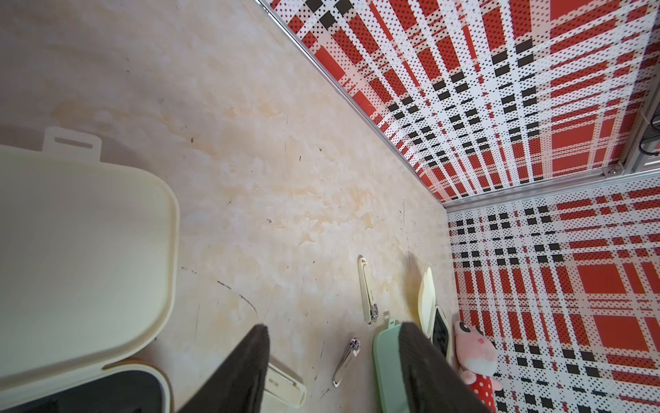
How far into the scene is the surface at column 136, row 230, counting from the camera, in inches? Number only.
5.7
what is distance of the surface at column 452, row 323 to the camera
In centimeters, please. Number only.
63.7
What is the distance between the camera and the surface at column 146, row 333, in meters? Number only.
0.141
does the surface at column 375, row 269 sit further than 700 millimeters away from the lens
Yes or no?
no
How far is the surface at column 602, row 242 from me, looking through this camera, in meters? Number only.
0.611
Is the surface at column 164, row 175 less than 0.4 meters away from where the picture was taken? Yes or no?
yes
